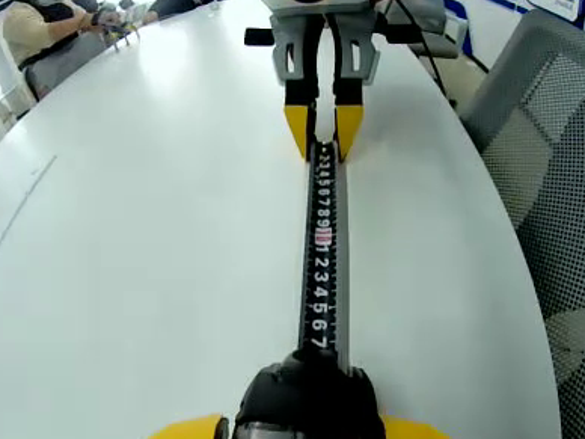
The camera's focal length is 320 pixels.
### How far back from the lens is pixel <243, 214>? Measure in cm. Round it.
25

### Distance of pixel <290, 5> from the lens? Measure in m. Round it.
0.20

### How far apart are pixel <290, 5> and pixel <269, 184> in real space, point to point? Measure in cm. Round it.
15

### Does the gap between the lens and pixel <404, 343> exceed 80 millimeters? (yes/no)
yes

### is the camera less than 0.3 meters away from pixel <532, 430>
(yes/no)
yes

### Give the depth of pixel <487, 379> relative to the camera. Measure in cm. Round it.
14

